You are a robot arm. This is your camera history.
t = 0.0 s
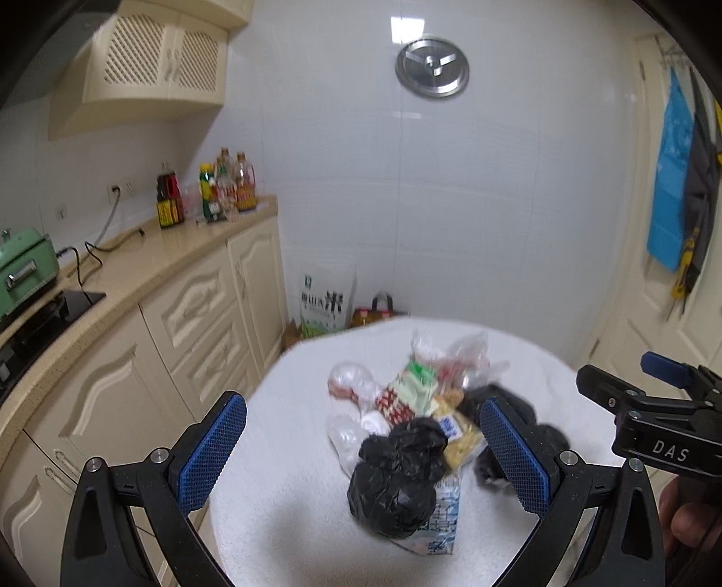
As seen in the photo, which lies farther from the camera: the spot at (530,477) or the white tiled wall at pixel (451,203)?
white tiled wall at pixel (451,203)

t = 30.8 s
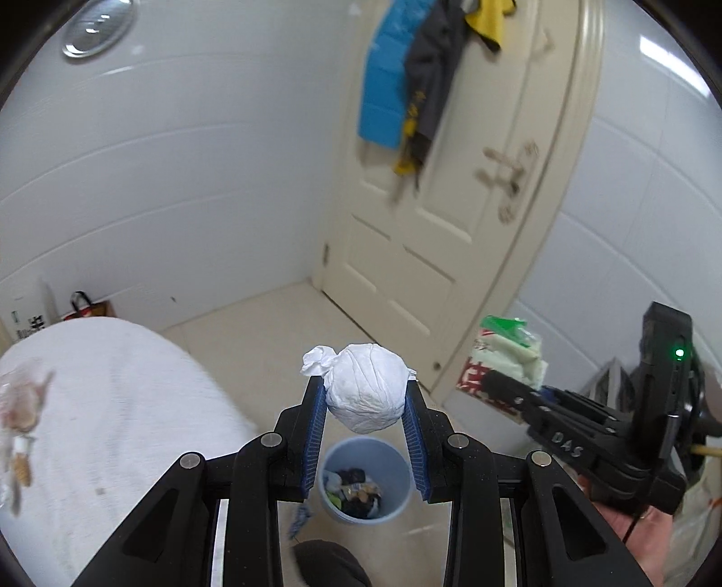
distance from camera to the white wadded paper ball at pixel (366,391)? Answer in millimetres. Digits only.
105

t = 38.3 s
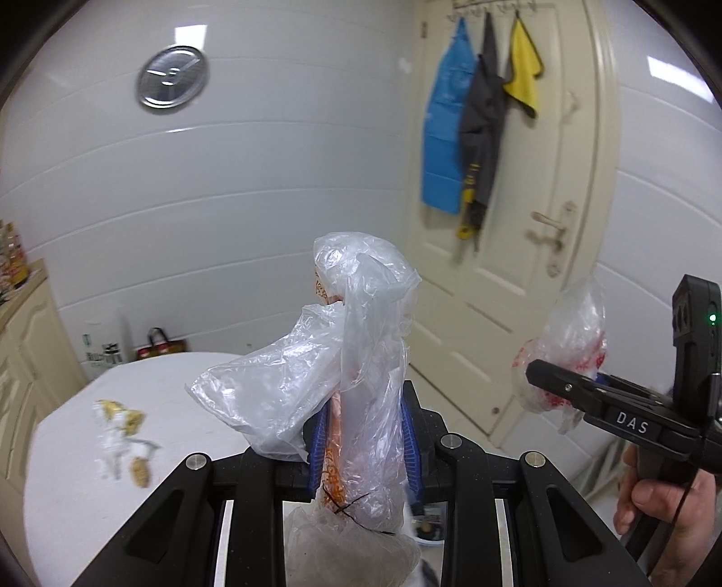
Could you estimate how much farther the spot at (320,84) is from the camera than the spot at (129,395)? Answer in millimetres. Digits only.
532

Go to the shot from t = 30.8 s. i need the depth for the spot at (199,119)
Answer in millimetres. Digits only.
666

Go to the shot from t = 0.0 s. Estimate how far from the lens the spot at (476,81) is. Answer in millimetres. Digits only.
655

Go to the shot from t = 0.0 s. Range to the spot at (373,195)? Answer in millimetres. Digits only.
1003

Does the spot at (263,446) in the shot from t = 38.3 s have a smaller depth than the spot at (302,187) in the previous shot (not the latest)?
yes

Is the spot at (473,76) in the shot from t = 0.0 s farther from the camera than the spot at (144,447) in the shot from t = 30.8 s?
yes

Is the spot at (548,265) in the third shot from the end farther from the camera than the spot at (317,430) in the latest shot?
yes

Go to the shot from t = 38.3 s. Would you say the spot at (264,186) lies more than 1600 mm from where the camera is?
no

